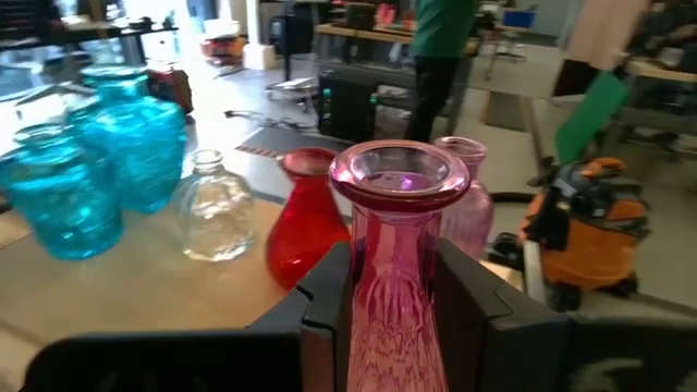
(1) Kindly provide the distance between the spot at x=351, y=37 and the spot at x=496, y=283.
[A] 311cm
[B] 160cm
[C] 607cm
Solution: A
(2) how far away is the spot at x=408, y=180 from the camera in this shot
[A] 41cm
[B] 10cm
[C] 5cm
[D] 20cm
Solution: B
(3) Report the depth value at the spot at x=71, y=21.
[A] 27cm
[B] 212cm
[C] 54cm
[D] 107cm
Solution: B
